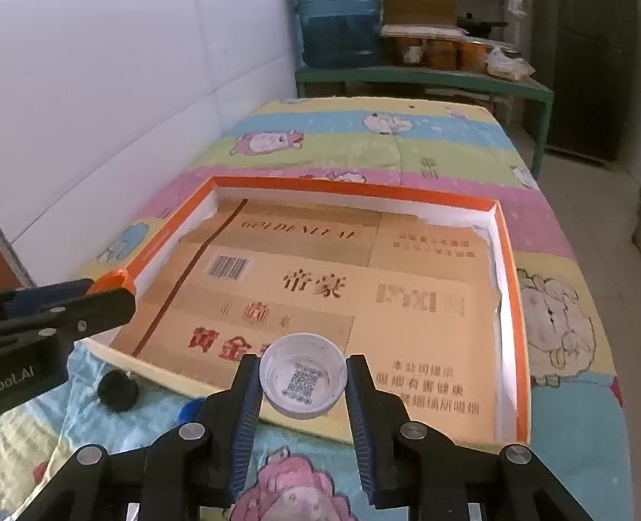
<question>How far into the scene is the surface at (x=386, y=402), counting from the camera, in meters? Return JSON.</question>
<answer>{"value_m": 0.086}</answer>
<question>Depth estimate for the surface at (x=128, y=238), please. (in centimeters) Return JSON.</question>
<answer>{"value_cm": 34.8}</answer>
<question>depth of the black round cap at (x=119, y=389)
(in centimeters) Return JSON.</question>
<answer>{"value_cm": 19.7}</answer>
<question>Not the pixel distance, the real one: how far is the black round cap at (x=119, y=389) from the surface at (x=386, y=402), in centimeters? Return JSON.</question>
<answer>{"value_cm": 19.8}</answer>
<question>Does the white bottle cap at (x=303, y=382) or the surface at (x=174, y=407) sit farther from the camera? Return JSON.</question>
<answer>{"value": "surface at (x=174, y=407)"}</answer>
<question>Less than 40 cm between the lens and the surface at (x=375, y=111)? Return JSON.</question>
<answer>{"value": false}</answer>
